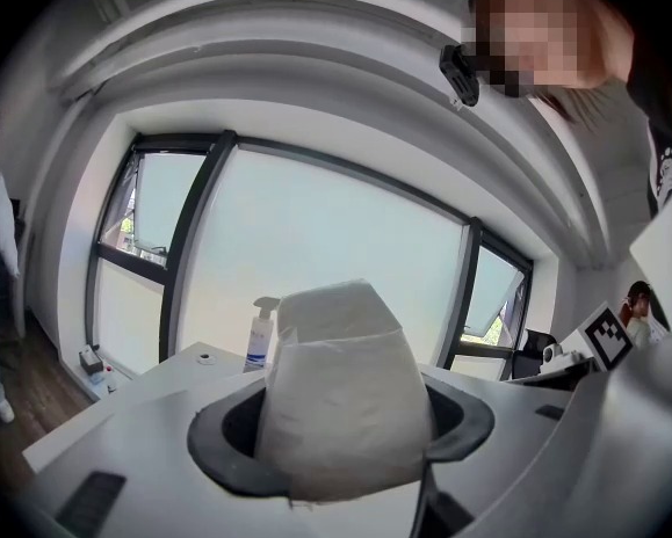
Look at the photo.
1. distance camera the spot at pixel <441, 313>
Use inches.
39.1
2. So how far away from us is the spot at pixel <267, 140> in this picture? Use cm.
83.9
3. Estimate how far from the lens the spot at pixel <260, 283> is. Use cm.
87.6
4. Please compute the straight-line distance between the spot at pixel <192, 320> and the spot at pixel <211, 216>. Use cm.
59.4
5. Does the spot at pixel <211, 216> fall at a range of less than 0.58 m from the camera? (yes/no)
no
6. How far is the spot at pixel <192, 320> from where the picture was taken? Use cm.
81.3
